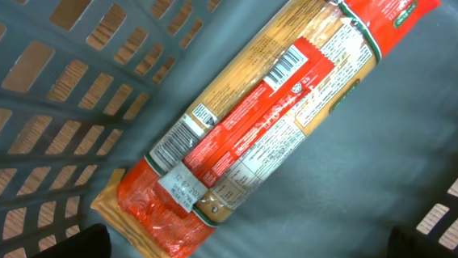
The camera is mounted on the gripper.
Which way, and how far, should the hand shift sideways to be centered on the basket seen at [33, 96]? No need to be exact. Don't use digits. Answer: ten centimetres to the left
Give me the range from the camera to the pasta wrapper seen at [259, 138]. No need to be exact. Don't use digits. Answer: nineteen centimetres
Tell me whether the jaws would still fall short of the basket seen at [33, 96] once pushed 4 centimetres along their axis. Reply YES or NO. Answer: YES
